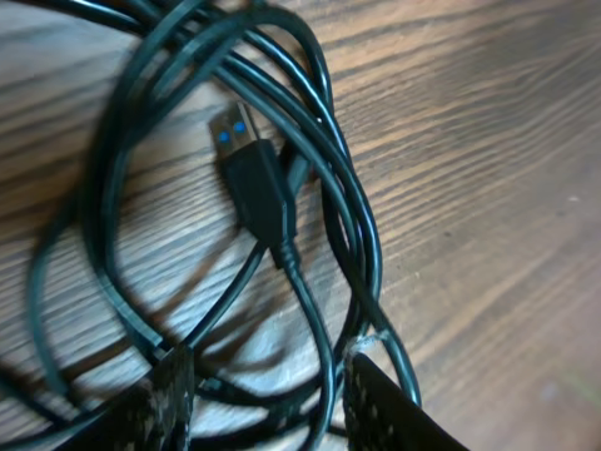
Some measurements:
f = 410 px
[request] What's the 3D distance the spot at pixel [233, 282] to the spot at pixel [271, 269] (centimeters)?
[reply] roughly 1.5 cm
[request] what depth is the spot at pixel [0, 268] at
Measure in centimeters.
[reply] roughly 10.6 cm
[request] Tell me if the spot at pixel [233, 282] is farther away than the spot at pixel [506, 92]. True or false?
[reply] false
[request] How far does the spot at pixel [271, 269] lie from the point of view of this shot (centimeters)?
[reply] roughly 14.4 cm
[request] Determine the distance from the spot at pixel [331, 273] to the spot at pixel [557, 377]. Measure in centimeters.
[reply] roughly 18.4 cm
